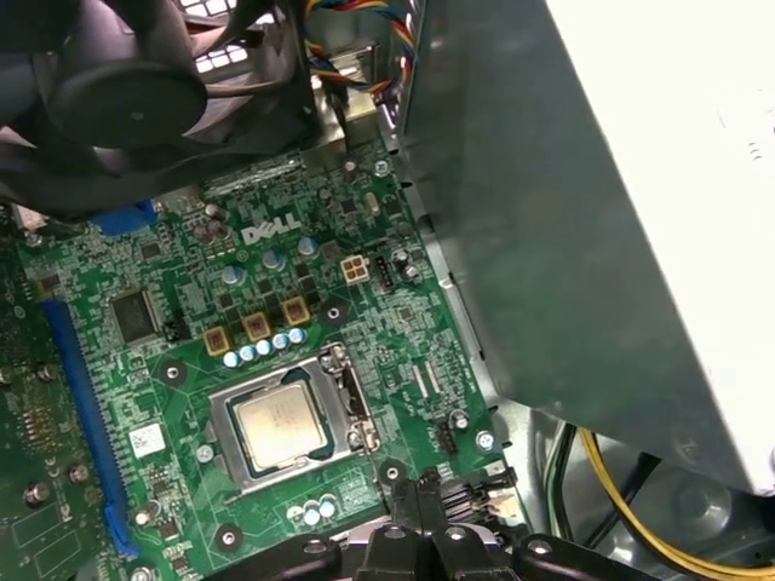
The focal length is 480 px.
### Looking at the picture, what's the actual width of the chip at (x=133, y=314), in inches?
0.6 inches.

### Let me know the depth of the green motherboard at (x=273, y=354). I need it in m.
0.212 meters.

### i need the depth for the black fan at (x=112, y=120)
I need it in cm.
12.0 centimeters.

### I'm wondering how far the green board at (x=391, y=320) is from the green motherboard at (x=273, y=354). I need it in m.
0.055 meters.

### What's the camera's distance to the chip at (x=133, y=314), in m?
0.210 meters.

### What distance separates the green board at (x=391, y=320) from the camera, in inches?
8.6 inches.

